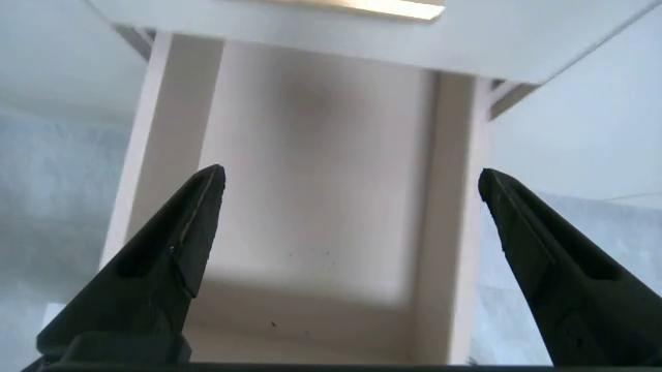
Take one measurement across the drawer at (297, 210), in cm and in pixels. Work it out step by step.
Actual size ≈ 35.7 cm
Endpoints: (119, 188), (478, 234)
Apparent size = sqrt((478 - 119)^2 + (234 - 188)^2) = 362 px
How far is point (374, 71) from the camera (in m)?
0.502
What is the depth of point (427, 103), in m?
0.494
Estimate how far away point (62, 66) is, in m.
0.428
